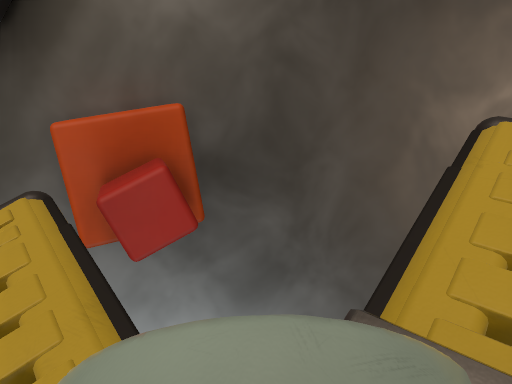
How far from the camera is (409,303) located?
6.4cm

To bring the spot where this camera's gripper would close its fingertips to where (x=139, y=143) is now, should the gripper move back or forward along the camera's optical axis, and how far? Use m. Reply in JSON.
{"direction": "forward", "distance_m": 0.070}

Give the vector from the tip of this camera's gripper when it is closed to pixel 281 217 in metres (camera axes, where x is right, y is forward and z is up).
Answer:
(0.016, 0.154, -0.015)

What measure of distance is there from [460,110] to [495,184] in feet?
0.810

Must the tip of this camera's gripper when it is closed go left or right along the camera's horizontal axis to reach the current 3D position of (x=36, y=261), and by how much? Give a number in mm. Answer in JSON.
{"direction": "left", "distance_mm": 48}

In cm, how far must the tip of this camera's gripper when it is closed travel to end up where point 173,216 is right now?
6.3

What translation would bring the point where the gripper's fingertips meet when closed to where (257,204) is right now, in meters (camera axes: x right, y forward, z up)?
(0.000, 0.147, -0.006)

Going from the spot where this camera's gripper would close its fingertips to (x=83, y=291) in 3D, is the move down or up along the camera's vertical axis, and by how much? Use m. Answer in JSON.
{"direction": "down", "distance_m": 0.017}

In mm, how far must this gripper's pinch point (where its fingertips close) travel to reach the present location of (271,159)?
146

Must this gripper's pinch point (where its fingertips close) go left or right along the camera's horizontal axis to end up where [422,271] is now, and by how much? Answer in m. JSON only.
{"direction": "right", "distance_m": 0.027}

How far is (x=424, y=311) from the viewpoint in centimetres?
6.2

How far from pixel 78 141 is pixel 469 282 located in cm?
16.6

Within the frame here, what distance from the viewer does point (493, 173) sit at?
0.273ft

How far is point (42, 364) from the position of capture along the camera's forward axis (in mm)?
67

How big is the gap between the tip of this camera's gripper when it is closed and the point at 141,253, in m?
0.074

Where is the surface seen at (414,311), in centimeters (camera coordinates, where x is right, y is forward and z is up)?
(2.4, 6.2, -1.8)

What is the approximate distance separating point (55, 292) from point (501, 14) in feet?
1.103

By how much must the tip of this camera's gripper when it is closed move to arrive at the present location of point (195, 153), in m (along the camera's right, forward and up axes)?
(-0.038, 0.128, 0.026)

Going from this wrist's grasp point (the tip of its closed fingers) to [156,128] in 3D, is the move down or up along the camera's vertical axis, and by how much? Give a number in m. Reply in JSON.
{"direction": "up", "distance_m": 0.032}

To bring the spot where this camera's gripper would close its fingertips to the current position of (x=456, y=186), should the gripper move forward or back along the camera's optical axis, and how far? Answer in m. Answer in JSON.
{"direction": "back", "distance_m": 0.034}
